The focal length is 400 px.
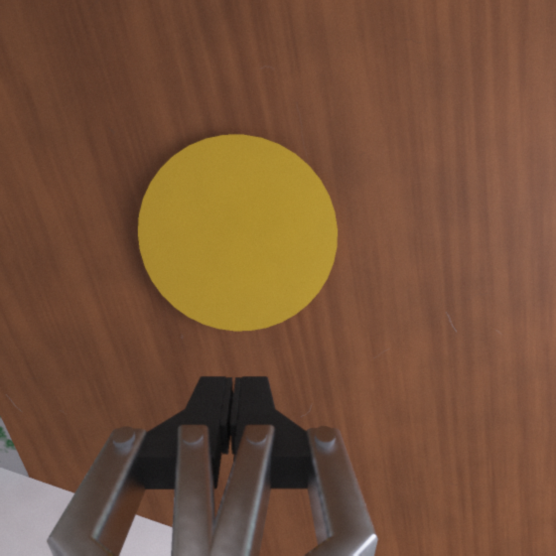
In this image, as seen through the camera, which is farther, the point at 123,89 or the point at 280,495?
the point at 280,495

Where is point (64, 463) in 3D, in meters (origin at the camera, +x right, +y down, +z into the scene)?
(-0.131, 0.113, 0.244)

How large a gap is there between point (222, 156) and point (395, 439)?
192 mm

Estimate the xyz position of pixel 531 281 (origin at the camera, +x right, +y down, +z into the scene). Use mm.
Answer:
(136, 2, 214)

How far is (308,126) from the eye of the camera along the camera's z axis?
7.47 inches

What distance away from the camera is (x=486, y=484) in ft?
0.832

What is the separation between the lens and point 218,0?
17.4cm

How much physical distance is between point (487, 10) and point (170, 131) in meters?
0.153

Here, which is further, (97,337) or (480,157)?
(97,337)

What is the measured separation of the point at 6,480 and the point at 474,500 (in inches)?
11.45

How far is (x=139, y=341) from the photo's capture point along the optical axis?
0.221m

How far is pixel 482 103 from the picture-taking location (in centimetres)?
18.8

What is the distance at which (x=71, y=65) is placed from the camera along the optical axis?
18.1 cm

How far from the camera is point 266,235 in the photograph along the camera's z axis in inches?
7.90

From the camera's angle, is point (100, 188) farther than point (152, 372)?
No

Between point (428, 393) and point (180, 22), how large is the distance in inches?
9.08

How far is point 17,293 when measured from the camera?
0.212 meters
